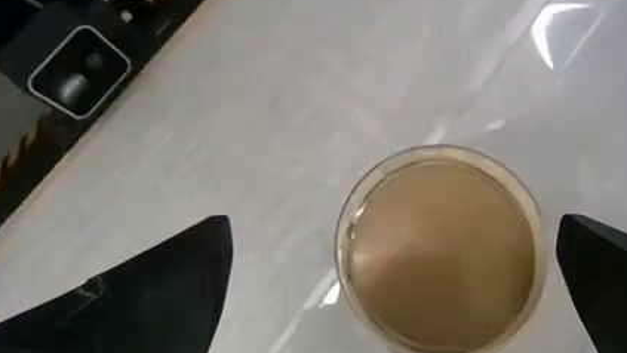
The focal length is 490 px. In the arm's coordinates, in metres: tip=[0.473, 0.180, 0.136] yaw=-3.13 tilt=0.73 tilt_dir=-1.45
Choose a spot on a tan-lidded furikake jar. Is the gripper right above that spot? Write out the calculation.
Tan-lidded furikake jar: pixel (440, 248)
Going straight down, the gripper lands at: (407, 263)
Offset right in the picture ≈ 0.009 m
Offset up in the picture ≈ 0.004 m
Picture right, in the arm's axes = (cos(yaw), sin(yaw)) = (cos(-3.13), sin(-3.13)) = (-1.000, -0.012)
Picture up, in the arm's axes = (-sin(yaw), cos(yaw)) = (0.012, -1.000)
Move = offset right × picture right + offset up × picture up = 0.009 × (-1.000, -0.012) + 0.004 × (0.012, -1.000) = (-0.009, -0.004) m
Goal = tip + move = (0.473, 0.180) + (-0.009, -0.004) = (0.464, 0.176) m
Distance to move = √((-0.009)² + (-0.004)²) = 0.010 m
Lined up (within 0.02 m)? 0.010 < 0.02, so yes
